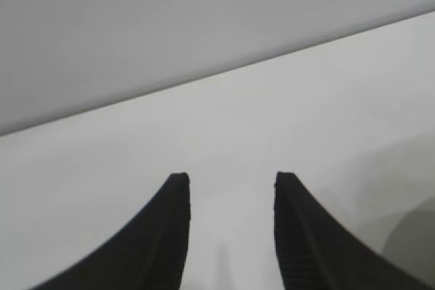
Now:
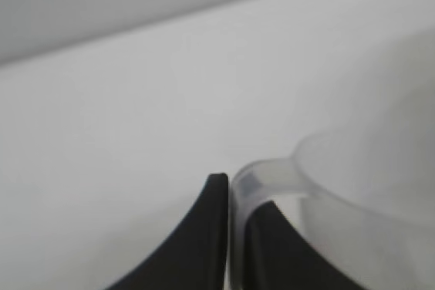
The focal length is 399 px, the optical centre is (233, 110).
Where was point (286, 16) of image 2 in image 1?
[270, 106]
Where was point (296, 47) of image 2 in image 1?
[273, 152]
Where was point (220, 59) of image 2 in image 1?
[205, 157]
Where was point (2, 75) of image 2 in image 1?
[8, 153]
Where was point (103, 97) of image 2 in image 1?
[100, 194]
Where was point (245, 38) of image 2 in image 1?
[229, 133]
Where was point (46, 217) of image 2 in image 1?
out of view
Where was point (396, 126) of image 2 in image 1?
hidden
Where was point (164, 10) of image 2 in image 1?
[158, 75]
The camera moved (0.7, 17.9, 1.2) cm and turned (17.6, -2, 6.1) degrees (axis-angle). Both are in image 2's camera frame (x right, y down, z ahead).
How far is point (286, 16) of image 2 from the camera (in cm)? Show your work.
In image 1: (270, 106)
Lens distortion: small
Corrected for the turn = (270, 106) rotated by (-17.6, 2, -6.1) degrees = (292, 227)
Shift in y = 227 − 16 = 211 px
Pixels from centre = 227 − 110 = 117 px
Depth = (focal length × move down − pixels from centre × move ahead) / shift = (399 × 17.9 − 117 × 1.2) / 211 = (7142.1 − 140.4) / 211 = 7001.7 / 211 = 33.2 cm
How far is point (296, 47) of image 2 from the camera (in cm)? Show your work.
In image 1: (273, 152)
Lens distortion: small
Corrected for the turn = (273, 152) rotated by (-17.6, 2, -6.1) degrees = (303, 279)
Shift in y = 279 − 47 = 232 px
Pixels from centre = 279 − 110 = 169 px
Depth = (focal length × move down − pixels from centre × move ahead) / shift = (399 × 17.9 − 169 × 1.2) / 232 = (7142.1 − 202.8) / 232 = 6939.3 / 232 = 29.9 cm
